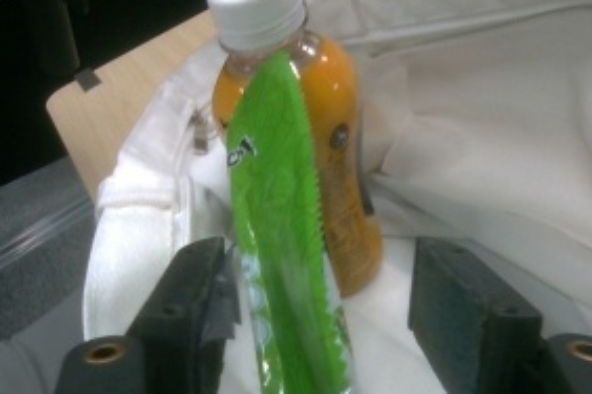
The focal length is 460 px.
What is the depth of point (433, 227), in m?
0.265
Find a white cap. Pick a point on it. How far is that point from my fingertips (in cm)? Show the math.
Where the fingertips would meet: pixel (315, 268), depth ≈ 11.2 cm
White cap: pixel (259, 15), depth ≈ 14.3 cm
Forward = object depth - fingertip depth = 14.3 - 11.2 = 3.1 cm
Right of the fingertips ≈ -1.5 cm
Down from the fingertips ≈ -7.8 cm
Straight-line distance = sqrt(forward^2 + right^2 + down^2) = sqrt(3.1^2 + (-1.5)^2 + (-7.8)^2) = 8.5 cm
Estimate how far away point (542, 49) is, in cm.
19.2
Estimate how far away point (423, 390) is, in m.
0.217
